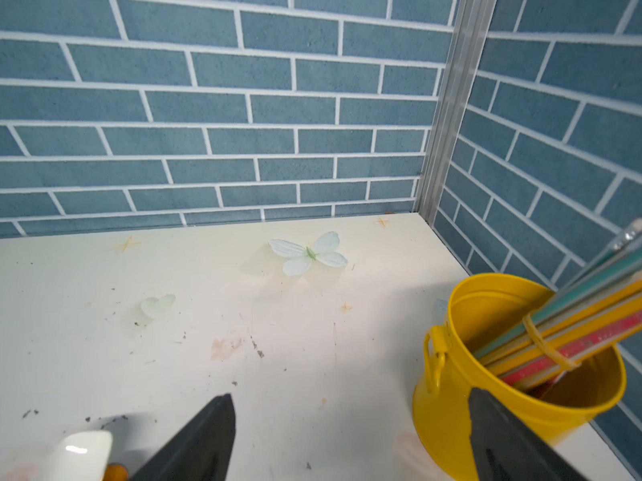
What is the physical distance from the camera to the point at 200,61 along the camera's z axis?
365 millimetres

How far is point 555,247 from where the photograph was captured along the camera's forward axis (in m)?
0.273

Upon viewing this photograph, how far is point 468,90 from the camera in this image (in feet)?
1.276

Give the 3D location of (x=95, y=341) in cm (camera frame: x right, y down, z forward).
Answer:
(-21.9, 9.3, 28.1)

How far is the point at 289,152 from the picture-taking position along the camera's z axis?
0.443 metres

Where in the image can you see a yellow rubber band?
[539,342]

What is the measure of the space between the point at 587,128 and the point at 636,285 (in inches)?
7.73

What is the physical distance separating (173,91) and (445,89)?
15.54 inches

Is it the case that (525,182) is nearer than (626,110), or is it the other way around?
(626,110)

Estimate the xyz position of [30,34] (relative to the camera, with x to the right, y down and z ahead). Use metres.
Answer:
(-0.317, -0.211, 0.331)

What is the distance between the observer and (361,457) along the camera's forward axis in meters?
0.200

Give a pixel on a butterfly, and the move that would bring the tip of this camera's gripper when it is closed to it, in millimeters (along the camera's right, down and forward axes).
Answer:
(309, 253), offset (-24, -35, 306)

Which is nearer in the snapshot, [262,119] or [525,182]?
[525,182]

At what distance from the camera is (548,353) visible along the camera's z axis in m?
0.142

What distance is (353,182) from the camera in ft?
1.591

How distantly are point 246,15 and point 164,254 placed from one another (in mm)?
306

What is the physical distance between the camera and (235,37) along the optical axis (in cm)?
35.8

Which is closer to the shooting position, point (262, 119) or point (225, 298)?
point (225, 298)

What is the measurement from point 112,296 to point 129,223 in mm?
173
